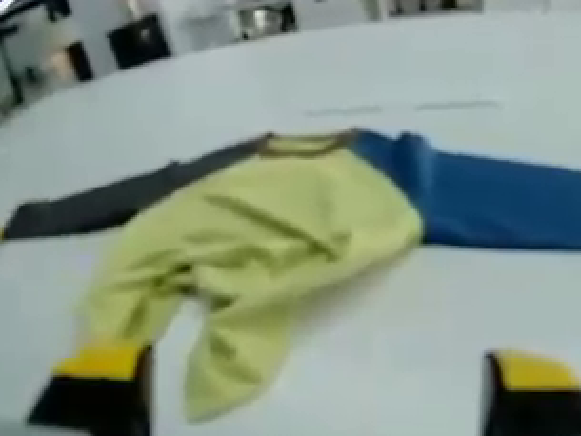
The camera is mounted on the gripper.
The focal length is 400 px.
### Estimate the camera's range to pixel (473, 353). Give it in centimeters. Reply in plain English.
The distance from the camera to pixel (473, 353) is 23 cm.

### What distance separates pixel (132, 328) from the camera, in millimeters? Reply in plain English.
The distance from the camera to pixel (132, 328) is 313 mm.

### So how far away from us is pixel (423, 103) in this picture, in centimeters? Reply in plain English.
Along the camera's viewing axis, pixel (423, 103) is 53 cm out.

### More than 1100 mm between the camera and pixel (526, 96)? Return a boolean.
false

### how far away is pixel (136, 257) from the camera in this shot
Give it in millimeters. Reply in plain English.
The camera is separated from pixel (136, 257) by 394 mm.

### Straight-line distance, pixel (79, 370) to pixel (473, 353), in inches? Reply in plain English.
The segment joining pixel (79, 370) and pixel (473, 353) has a length of 9 in.

